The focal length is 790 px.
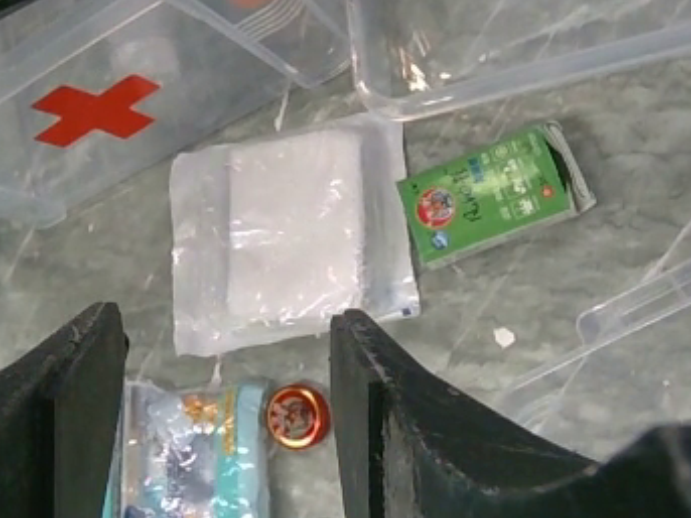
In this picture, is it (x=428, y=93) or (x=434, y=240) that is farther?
(x=428, y=93)

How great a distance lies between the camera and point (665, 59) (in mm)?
294

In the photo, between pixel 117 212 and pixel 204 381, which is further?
pixel 117 212

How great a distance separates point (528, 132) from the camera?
0.954ft

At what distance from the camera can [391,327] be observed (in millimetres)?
321

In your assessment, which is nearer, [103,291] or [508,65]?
[508,65]

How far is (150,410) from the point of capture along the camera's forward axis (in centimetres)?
34.6

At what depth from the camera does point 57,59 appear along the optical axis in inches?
10.14

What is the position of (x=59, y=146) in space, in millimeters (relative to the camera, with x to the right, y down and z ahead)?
(-123, -49, 329)

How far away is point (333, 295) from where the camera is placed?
31.5 cm

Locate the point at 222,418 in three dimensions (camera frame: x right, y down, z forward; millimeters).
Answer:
(-52, 66, 330)

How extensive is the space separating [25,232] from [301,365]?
177 millimetres

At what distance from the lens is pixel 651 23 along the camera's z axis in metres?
0.298

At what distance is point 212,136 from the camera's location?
367mm

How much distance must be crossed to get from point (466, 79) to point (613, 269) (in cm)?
9.3

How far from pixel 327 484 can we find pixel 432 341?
0.236 feet

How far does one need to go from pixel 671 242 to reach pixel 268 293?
0.150 meters

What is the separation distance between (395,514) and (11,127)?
0.865 feet

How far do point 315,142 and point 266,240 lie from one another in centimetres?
4.6

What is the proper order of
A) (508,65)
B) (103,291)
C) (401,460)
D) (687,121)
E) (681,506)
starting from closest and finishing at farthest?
(681,506)
(401,460)
(687,121)
(508,65)
(103,291)

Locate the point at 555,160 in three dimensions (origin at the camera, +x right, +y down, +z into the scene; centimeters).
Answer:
(7.3, -3.5, 28.7)

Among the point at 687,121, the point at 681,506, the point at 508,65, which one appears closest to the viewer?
the point at 681,506

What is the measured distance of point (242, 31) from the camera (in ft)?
0.940
